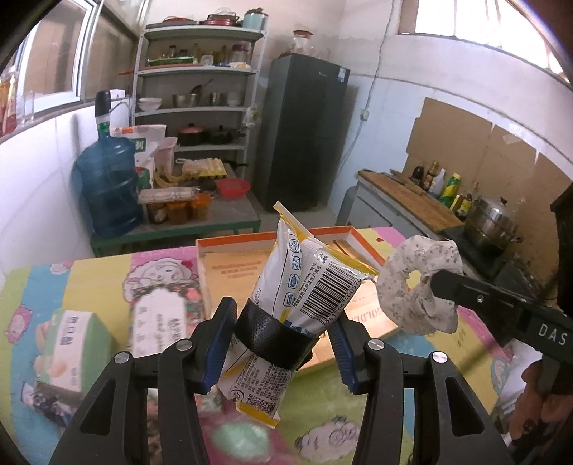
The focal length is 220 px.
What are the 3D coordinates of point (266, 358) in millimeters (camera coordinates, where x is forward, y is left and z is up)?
(92, 7, -52)

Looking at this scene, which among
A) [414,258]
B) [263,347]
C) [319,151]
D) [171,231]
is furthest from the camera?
[319,151]

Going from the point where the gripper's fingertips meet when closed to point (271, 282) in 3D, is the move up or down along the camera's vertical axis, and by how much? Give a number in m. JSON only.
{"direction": "up", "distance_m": 0.018}

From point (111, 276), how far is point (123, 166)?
629 mm

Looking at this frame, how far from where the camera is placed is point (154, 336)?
166 millimetres

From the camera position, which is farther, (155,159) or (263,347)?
(155,159)

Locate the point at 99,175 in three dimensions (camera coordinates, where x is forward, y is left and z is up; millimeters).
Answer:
(597, 699, 267)

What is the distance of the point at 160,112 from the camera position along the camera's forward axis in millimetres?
1318

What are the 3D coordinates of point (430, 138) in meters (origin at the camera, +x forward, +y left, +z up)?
(1.127, -1.003, 0.721)

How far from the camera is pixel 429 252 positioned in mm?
135

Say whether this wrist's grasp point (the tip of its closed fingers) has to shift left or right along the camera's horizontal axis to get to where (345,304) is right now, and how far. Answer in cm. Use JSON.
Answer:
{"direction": "right", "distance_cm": 3.0}

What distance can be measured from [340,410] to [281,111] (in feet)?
5.993

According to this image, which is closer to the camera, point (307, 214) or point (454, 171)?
point (454, 171)

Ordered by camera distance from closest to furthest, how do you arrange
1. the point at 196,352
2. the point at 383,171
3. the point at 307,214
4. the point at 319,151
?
the point at 196,352
the point at 383,171
the point at 319,151
the point at 307,214

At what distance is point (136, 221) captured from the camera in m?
0.808

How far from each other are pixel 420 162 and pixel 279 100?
1181 millimetres

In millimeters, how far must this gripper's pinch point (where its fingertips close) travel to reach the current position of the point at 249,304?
30

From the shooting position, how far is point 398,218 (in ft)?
3.169

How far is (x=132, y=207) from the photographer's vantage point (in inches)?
30.56

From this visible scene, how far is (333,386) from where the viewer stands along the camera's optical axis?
0.689ft

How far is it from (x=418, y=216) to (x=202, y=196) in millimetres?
944

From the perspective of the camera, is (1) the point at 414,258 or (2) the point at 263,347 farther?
(1) the point at 414,258

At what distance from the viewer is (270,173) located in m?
1.856

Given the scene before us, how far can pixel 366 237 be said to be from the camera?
1.569 ft

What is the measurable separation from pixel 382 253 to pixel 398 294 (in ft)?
1.050

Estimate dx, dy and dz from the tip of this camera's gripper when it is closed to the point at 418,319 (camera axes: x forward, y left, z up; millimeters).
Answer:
(0, -98, -19)

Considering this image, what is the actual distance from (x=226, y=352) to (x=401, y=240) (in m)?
0.528
